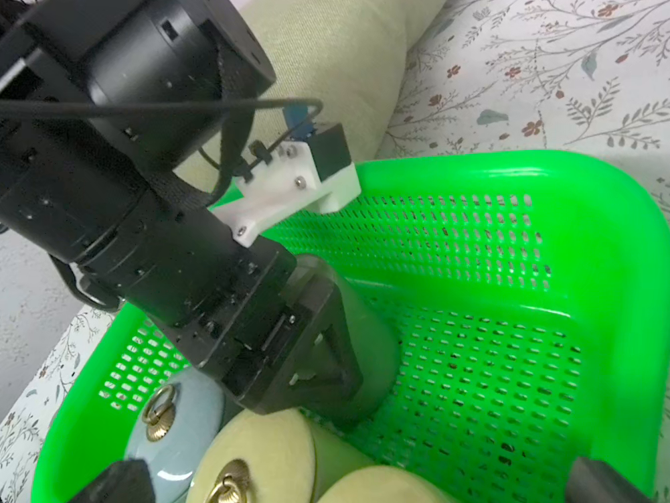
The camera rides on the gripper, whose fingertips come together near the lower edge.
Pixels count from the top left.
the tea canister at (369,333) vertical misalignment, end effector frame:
down: 91 mm
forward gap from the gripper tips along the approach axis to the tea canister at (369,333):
165 mm
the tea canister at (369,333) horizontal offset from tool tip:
right: 5 mm
